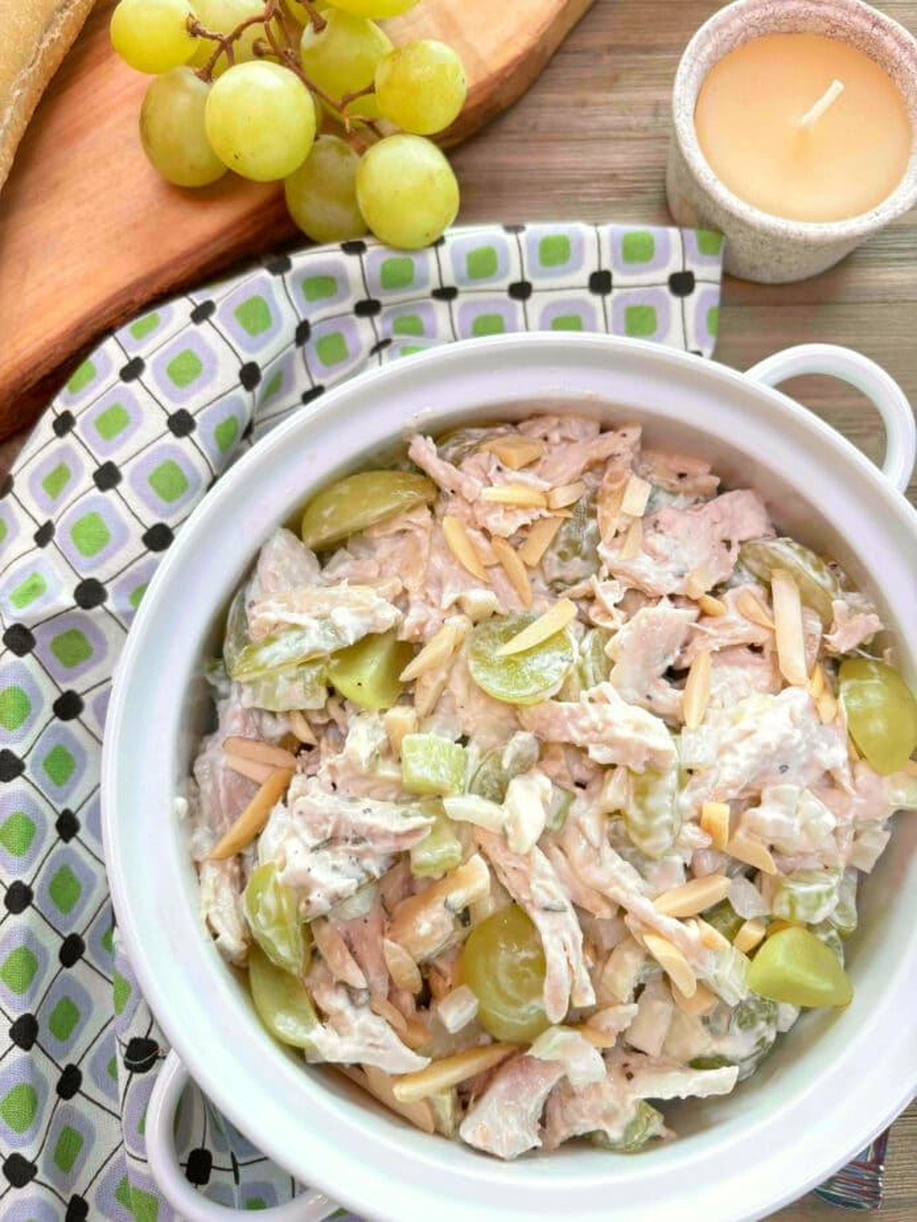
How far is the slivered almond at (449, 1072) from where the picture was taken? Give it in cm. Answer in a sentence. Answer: The range from the camera to the slivered almond at (449, 1072) is 29.3 cm.
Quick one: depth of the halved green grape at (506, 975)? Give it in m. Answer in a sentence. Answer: Measured from the camera, the halved green grape at (506, 975) is 0.290 m away.
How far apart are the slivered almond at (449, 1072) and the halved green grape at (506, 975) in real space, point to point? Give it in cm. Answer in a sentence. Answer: In the real scene, the slivered almond at (449, 1072) and the halved green grape at (506, 975) are separated by 1.9 cm, point to point.
